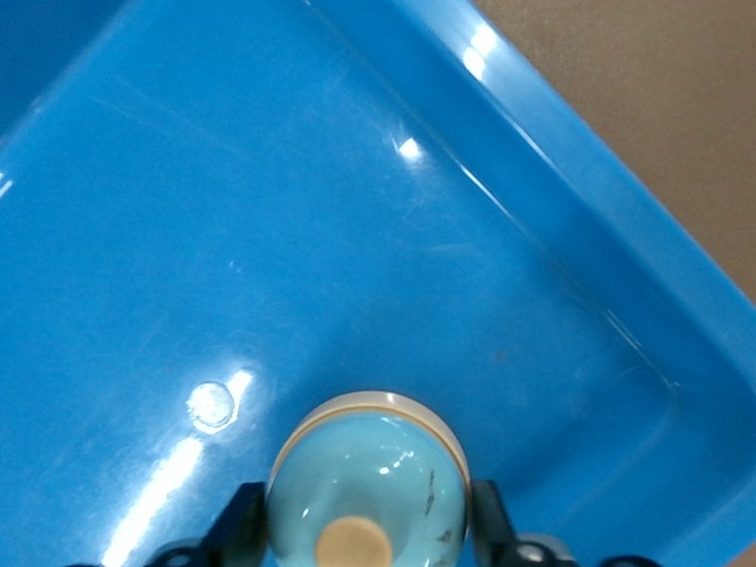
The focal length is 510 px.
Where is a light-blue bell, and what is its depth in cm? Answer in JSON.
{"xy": [368, 504], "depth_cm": 13.0}
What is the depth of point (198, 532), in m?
0.174
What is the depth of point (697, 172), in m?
0.159
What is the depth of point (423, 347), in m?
0.165
